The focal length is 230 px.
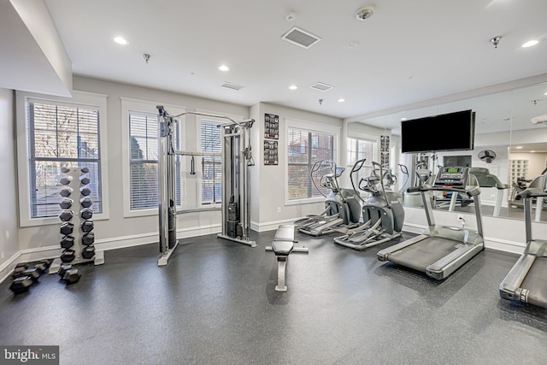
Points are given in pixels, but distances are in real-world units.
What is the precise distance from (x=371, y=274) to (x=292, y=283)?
1.12 meters

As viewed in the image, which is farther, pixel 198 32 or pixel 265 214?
pixel 265 214

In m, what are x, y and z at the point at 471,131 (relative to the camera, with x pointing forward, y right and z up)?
(3.56, 3.01, 0.78)

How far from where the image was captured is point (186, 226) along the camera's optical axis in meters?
4.91

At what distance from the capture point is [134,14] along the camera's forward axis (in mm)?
2348

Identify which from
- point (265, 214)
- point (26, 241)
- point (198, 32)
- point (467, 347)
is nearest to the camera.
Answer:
point (467, 347)

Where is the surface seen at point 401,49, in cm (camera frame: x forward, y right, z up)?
(300, 164, 171)

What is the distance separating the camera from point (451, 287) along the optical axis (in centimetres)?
284

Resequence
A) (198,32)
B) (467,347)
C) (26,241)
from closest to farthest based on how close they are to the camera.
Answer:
(467,347), (198,32), (26,241)

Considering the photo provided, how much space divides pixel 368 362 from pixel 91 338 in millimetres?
2259

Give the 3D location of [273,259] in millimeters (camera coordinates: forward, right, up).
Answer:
(3756, -7, -1235)

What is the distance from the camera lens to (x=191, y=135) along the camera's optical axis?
488 centimetres

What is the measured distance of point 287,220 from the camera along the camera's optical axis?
594 cm

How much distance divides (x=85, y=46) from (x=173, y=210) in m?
2.54

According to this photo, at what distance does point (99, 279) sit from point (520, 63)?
6.58 m

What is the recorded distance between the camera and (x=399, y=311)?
93.0 inches

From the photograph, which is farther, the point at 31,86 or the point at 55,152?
the point at 55,152

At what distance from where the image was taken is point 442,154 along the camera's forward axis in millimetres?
5090

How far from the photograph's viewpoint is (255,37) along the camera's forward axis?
2.75 meters

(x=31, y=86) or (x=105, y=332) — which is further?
(x=31, y=86)

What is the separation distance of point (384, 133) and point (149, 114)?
5.58 metres

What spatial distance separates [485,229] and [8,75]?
7.40 m

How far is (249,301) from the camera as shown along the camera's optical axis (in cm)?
254
